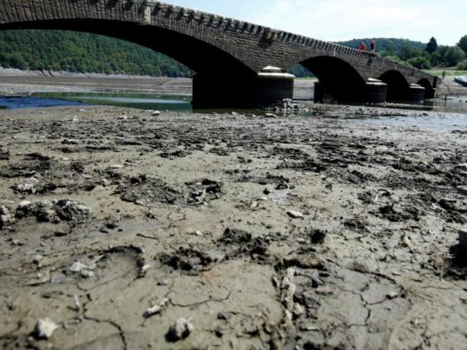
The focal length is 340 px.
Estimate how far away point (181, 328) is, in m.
1.91
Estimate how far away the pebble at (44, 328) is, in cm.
183.7
